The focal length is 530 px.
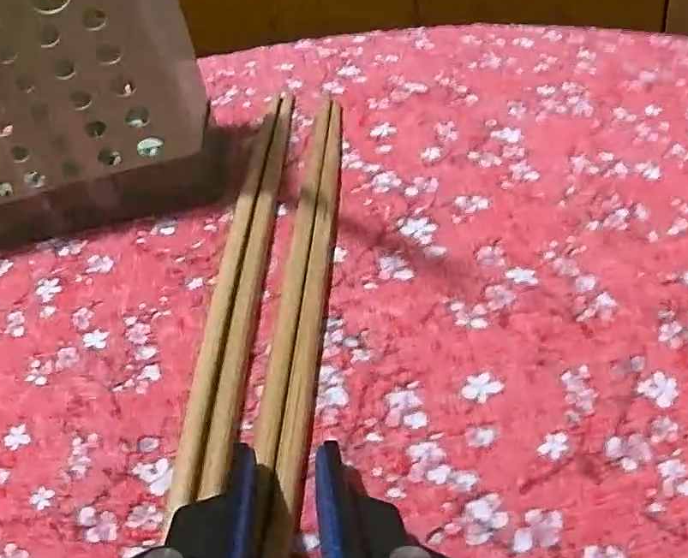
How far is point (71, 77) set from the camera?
0.521 ft

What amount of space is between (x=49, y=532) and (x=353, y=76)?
250 mm

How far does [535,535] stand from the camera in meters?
0.112

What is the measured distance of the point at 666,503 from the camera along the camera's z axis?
0.363 feet

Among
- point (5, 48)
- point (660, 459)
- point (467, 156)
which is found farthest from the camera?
point (467, 156)

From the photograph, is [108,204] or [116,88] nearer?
[116,88]

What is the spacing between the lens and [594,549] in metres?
0.107

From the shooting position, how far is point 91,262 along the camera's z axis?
0.640 feet

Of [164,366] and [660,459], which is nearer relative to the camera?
[660,459]

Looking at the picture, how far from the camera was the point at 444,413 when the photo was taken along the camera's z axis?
0.137m

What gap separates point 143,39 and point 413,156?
0.377 ft

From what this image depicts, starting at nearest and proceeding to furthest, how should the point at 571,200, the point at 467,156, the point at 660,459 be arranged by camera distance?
the point at 660,459 → the point at 571,200 → the point at 467,156

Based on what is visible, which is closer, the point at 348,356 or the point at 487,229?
the point at 348,356

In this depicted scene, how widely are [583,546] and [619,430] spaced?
0.035 metres

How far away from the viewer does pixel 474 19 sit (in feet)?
4.158

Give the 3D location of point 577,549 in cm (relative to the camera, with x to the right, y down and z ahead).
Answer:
(5.9, 6.3, 10.7)

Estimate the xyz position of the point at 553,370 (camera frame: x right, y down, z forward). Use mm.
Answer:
(60, 25, 142)

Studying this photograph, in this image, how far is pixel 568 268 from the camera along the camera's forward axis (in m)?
0.166

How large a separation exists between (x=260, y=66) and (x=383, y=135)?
0.108 m

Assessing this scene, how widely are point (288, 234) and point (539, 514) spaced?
4.98 inches

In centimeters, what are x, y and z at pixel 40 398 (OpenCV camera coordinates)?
(-10.0, 3.9, 15.2)

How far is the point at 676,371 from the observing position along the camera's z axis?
0.445 ft

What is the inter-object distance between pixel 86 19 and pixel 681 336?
8.48 inches
